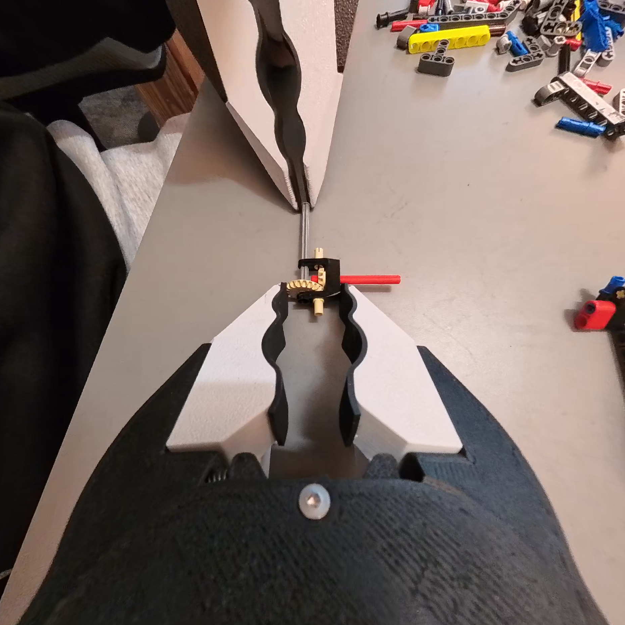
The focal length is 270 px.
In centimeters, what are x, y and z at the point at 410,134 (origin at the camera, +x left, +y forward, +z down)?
(-6.6, 18.1, -12.0)

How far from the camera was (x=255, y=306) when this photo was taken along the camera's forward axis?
0.372ft

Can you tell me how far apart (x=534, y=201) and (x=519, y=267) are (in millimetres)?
44

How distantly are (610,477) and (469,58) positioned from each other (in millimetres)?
267

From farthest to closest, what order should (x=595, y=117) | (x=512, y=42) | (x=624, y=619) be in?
(x=512, y=42)
(x=595, y=117)
(x=624, y=619)

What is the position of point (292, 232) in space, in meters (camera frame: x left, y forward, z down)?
(0.012, 0.170, -0.050)

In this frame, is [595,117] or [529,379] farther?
[595,117]

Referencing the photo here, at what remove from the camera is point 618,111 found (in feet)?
0.54

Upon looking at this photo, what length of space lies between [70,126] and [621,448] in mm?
492

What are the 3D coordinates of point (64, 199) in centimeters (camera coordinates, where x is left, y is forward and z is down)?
(18.3, 20.0, -8.4)

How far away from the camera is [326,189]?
6.94 inches

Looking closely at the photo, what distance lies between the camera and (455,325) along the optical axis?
0.471ft

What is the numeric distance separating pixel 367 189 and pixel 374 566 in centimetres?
17.8

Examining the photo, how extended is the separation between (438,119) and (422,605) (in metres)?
0.23

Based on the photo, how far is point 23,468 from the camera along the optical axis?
0.14 metres

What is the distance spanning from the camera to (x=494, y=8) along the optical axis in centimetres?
19.7

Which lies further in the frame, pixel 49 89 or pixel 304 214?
pixel 49 89

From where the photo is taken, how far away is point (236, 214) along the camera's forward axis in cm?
17.8

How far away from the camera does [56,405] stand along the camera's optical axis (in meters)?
0.15

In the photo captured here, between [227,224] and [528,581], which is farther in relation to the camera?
[227,224]

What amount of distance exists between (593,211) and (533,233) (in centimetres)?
3.6

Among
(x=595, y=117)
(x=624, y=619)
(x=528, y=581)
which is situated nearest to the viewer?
(x=528, y=581)

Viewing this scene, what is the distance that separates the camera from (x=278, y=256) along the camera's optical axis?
6.55 inches
